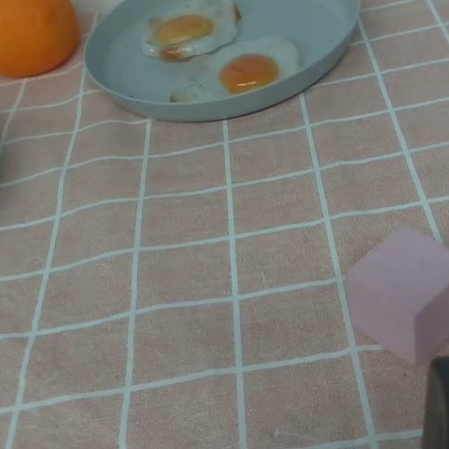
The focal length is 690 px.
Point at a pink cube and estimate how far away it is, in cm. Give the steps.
Position in the image: (411, 293)
Endpoints: (374, 341), (443, 244)
Size in pixels = √((443 - 374)² + (341 - 244)²) = 119 px
Actual size ≈ 4.7 cm
Depth = focal length · actual size / size in pixels = 690 · 4.7 / 119 = 27.3 cm
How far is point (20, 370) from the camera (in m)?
0.308
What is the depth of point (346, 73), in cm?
42.5
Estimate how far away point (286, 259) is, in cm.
32.4
